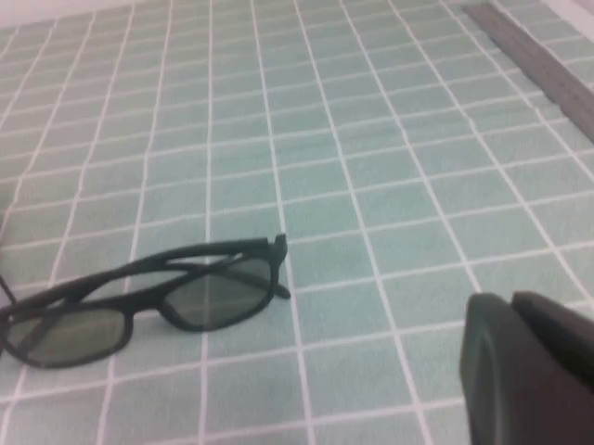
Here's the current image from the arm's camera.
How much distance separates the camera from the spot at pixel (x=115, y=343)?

Along the camera's viewing axis, the spot at pixel (x=115, y=343) is 300 mm out.

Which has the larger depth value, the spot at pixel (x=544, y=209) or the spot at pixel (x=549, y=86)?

Of the two, the spot at pixel (x=544, y=209) and the spot at pixel (x=549, y=86), the farther is the spot at pixel (x=549, y=86).

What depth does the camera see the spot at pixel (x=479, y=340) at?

The spot at pixel (x=479, y=340) is at a depth of 109 mm.

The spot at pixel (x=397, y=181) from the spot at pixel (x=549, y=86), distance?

A string stretched from the spot at pixel (x=397, y=181) to the spot at pixel (x=549, y=86) would measure 171 mm.

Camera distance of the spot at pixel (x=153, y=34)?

The spot at pixel (x=153, y=34) has a depth from the camera of 676 mm.

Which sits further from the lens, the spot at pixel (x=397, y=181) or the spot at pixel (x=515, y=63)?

In terms of distance to the camera, between the spot at pixel (x=515, y=63) and the spot at pixel (x=397, y=181) the larger belongs to the spot at pixel (x=515, y=63).

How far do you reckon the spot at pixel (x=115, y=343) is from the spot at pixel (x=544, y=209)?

Straight-line distance, the spot at pixel (x=115, y=343) to the spot at pixel (x=544, y=209): 266 mm.

